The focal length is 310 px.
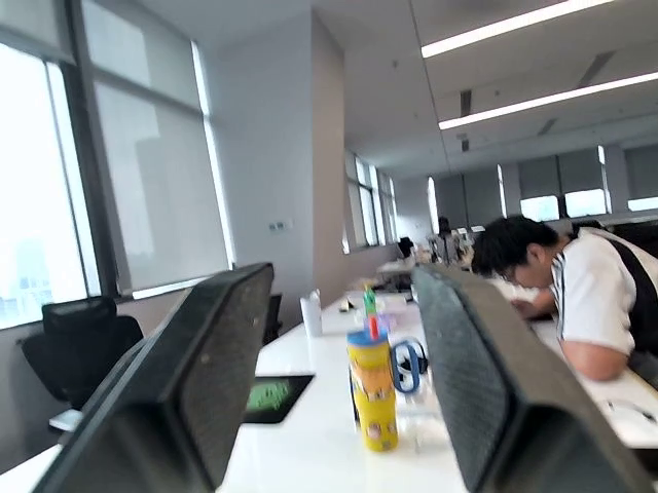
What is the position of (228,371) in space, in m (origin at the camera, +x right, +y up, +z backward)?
(-0.024, -0.025, -0.072)

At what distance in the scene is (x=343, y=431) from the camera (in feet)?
2.167

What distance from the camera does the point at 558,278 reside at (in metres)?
0.847

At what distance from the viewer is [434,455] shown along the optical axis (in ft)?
1.813

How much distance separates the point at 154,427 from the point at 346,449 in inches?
25.28

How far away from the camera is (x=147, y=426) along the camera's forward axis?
0.178ft

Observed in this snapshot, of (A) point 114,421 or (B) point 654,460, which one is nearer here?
(A) point 114,421

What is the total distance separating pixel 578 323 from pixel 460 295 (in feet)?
2.921

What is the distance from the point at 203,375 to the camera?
0.062m

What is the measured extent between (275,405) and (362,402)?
31.8 cm

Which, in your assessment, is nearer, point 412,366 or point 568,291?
point 412,366

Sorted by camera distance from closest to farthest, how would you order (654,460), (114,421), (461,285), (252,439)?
(114,421)
(461,285)
(654,460)
(252,439)

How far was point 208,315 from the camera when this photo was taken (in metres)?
0.066

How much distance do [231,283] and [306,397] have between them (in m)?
0.832

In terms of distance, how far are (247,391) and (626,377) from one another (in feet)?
3.165

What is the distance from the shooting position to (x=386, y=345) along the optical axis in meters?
0.591

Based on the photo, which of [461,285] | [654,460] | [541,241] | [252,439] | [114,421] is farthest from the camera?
[541,241]

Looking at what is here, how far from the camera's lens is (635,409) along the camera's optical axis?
574 millimetres

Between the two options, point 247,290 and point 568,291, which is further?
point 568,291

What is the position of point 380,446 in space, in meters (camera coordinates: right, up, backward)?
(0.086, -0.345, -0.582)

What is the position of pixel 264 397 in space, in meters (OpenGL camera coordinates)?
(-0.192, -0.376, -0.856)

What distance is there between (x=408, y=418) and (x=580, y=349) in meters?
0.444

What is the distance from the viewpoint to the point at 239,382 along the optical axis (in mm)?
77
